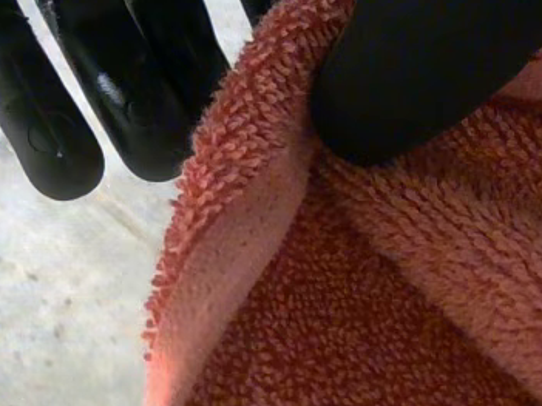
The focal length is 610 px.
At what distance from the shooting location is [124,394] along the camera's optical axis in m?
0.717

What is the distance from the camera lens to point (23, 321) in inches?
29.67

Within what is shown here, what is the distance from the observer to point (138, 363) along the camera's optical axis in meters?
0.737

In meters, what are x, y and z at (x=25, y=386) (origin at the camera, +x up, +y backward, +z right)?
(-0.222, -0.716, -0.297)

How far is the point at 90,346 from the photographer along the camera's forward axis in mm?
743

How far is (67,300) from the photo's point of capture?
0.770 metres

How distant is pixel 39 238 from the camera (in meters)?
0.810

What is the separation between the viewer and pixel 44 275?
785 millimetres

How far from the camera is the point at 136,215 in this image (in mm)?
832

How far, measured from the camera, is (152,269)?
79.6cm
